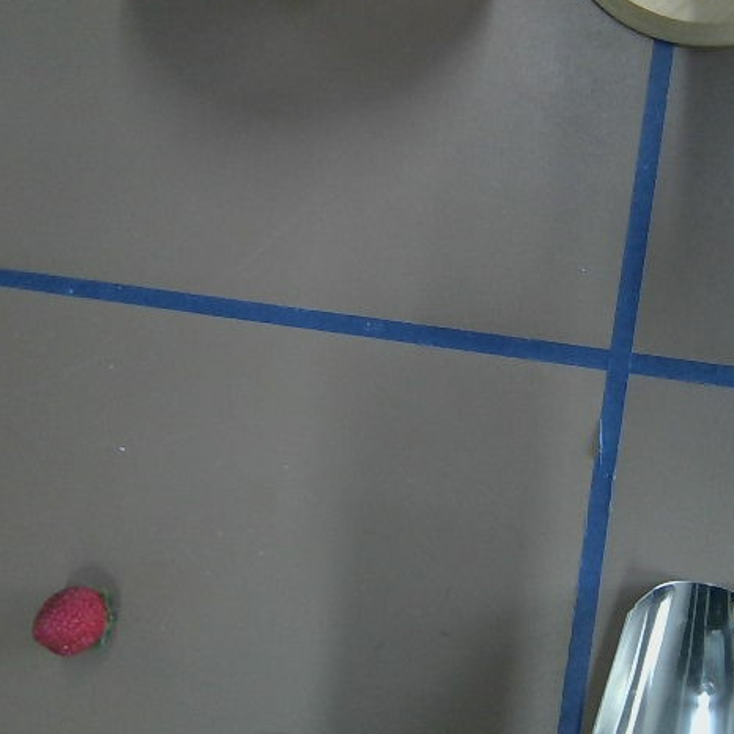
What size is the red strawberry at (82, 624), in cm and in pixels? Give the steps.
Actual size ≈ 3.2 cm
Endpoints: (41, 608), (105, 633)
Size in the image = √((105 − 41)² + (633 − 608)²) = 69 px
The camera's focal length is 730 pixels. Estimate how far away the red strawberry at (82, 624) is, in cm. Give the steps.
Distance from the camera = focal length × actual size ÷ size in the image = 730 × 3.2 ÷ 69 = 33.9 cm
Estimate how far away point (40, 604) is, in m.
0.371
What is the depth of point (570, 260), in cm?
34.8
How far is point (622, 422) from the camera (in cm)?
33.7
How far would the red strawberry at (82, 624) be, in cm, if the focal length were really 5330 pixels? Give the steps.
Distance from the camera = focal length × actual size ÷ size in the image = 5330 × 3.2 ÷ 69 = 247.2 cm
